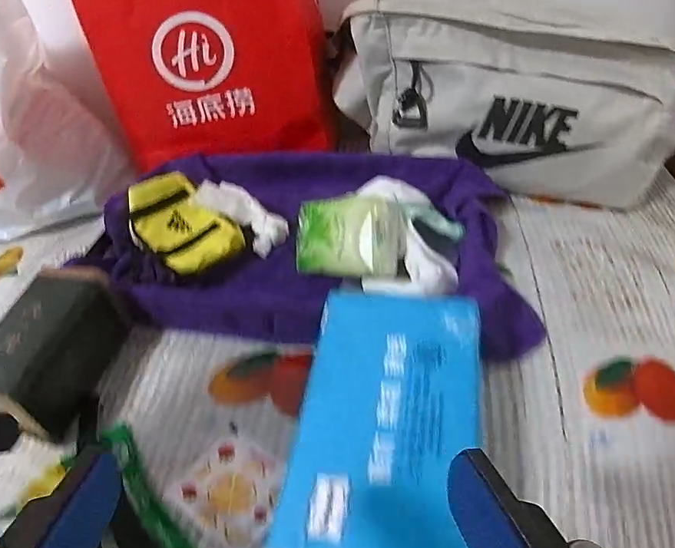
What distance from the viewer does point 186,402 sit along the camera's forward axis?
0.297m

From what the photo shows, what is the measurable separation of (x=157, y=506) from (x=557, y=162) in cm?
42.1

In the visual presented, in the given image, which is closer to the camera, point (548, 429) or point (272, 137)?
point (548, 429)

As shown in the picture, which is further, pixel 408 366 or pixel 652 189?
pixel 652 189

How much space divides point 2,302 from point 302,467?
15.99 inches

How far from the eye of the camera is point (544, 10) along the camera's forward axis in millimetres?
379

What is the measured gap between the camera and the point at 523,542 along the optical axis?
74mm

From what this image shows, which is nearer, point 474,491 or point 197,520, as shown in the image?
point 474,491

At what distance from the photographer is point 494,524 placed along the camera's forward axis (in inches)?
3.34

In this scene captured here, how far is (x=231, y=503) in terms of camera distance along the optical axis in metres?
0.237

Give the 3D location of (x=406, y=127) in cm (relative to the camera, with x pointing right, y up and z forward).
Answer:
(6.6, 13.7, 42.6)

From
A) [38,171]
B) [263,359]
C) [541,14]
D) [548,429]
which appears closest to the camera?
[548,429]

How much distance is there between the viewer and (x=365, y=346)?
241 millimetres

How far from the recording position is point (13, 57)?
0.366m

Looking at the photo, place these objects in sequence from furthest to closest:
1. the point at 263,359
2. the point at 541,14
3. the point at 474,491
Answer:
the point at 541,14, the point at 263,359, the point at 474,491

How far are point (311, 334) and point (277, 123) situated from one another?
0.256 m

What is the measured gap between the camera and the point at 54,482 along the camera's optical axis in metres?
0.251

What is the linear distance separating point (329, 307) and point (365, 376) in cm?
5.6

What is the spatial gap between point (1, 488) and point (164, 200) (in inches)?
10.69

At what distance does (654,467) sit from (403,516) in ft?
0.565

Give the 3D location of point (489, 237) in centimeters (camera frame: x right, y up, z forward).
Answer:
(11.8, 3.0, 35.3)

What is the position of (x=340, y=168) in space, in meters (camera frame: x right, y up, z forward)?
(0.004, 0.104, 0.459)

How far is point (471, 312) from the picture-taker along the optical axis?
0.253 meters
